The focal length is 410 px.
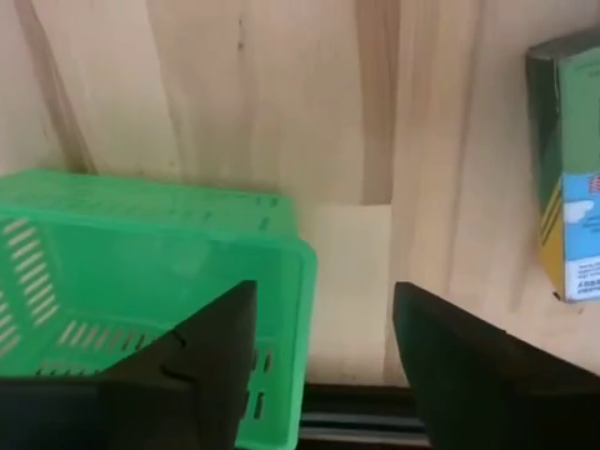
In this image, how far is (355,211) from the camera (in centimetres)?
18.1

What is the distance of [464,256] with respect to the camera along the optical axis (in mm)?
187

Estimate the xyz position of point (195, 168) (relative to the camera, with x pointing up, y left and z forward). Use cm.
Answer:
(2.5, 4.6, 18.0)

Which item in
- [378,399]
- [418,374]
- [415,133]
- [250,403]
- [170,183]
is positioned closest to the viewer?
[418,374]

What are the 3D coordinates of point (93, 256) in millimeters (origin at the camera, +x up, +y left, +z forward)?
(-17, 108, 210)

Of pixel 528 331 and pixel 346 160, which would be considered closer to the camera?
pixel 346 160

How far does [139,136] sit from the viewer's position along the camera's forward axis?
0.576 feet

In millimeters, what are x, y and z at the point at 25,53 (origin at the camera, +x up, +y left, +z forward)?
(70, 112, 163)

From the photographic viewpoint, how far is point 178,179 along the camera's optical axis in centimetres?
18.4

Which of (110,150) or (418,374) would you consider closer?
(418,374)

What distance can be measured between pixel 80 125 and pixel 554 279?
0.695ft

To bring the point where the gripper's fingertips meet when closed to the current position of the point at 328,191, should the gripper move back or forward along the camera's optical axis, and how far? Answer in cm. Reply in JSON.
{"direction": "forward", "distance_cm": 6.9}

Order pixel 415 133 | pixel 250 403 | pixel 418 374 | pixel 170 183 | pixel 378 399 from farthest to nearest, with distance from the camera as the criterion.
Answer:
pixel 378 399
pixel 250 403
pixel 170 183
pixel 415 133
pixel 418 374

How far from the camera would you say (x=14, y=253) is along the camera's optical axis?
18.6 centimetres

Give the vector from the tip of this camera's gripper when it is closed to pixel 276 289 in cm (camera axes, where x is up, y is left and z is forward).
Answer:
(-1.3, 2.1, 9.7)

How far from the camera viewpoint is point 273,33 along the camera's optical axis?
15.0 centimetres

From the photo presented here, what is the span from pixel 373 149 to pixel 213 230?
0.252 feet

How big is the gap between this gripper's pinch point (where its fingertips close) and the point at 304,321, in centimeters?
3.7

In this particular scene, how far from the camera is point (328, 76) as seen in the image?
0.508 ft

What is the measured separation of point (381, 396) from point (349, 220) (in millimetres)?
114

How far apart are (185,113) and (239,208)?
49 mm

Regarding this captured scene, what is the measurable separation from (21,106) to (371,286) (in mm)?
180

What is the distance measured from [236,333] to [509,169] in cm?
13.7

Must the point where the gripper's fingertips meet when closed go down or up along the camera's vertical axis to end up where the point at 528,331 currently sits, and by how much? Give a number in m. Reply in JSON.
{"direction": "down", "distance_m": 0.034}

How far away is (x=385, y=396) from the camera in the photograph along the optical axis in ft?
0.758

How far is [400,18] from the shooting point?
143 millimetres

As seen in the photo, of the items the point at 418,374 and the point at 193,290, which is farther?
the point at 193,290
